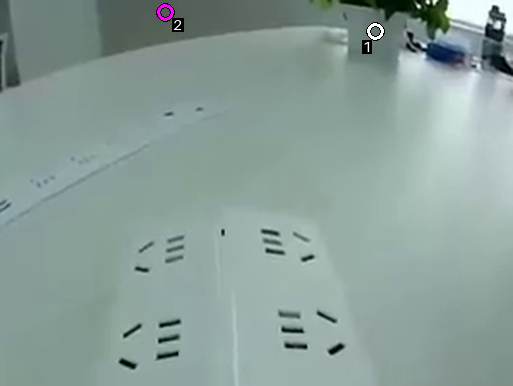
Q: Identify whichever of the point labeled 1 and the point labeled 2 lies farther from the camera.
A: The point labeled 2 is more distant.
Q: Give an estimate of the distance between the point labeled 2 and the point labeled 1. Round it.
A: Best guess: 239 cm.
